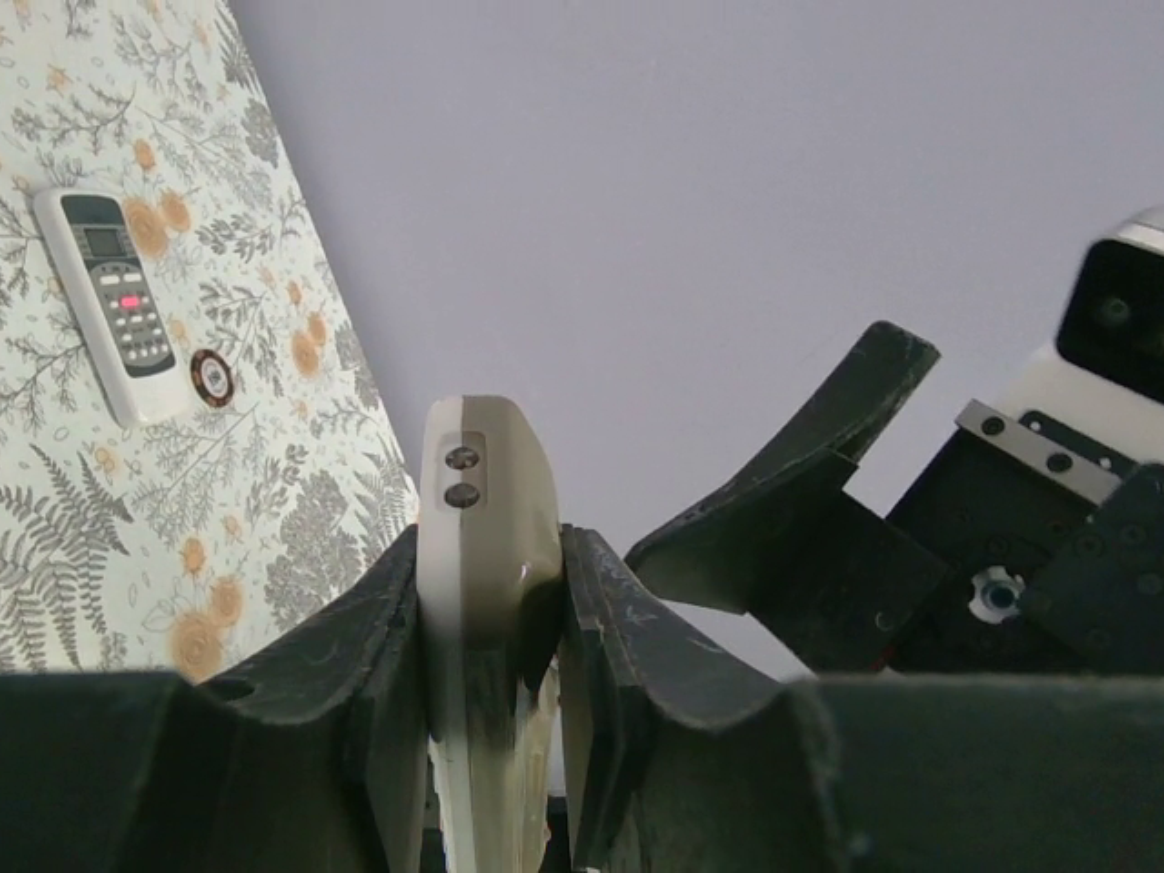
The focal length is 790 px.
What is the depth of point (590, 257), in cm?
72.5
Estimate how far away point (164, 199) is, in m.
0.520
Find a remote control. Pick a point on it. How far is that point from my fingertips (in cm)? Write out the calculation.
Where the fingertips would meet: pixel (506, 543), depth ≈ 14.9 cm
Remote control: pixel (148, 390), depth ≈ 44.1 cm
Forward = object depth - fingertip depth = 44.1 - 14.9 = 29.2 cm
Right of the fingertips ≈ -20.7 cm
Down from the fingertips ≈ -5.0 cm
Straight-line distance = √(forward² + right² + down²) = √(29.2² + (-20.7)² + (-5.0)²) = 36.1 cm
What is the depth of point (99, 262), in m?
0.425
